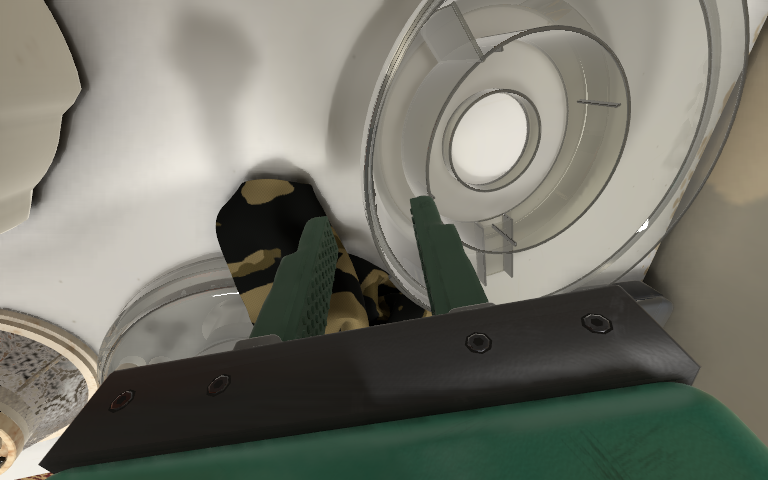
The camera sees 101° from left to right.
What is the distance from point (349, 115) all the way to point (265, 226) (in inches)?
3.24

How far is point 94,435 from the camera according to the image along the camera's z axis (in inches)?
2.31

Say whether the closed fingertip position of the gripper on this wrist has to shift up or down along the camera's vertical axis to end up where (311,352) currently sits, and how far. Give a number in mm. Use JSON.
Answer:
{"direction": "down", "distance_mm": 30}

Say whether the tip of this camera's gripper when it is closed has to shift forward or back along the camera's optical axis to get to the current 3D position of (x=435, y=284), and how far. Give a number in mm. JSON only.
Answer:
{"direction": "back", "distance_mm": 59}

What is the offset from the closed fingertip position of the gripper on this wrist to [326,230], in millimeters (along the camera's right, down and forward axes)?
(-20, 3, -10)

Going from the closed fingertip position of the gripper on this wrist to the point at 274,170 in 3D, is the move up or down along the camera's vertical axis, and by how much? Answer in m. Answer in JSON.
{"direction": "up", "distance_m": 0.036}

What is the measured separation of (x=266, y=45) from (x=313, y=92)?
31 mm

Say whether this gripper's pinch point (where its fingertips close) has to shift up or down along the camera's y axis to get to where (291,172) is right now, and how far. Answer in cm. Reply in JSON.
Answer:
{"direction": "up", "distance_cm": 3.5}

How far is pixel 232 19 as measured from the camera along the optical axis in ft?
0.522

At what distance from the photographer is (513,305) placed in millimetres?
64

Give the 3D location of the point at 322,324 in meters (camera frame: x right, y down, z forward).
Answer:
(-0.021, 0.029, 0.110)

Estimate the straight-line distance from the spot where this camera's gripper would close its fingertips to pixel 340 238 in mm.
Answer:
81

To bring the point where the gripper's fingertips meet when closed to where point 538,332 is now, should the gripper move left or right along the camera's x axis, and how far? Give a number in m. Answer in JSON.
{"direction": "right", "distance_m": 0.033}

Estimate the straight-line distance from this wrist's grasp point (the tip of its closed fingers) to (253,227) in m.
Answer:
0.074

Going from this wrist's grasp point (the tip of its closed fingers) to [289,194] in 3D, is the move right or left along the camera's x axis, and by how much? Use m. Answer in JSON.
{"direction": "left", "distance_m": 0.050}

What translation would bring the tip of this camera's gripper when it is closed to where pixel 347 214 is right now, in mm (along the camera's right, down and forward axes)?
(-20, -10, 69)

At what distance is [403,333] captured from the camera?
0.208 ft

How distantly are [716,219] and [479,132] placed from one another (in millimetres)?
227

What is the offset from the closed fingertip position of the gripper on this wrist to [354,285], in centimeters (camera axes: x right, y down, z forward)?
(-1.3, 3.5, 4.4)

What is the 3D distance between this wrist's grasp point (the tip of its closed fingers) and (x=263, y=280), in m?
0.088
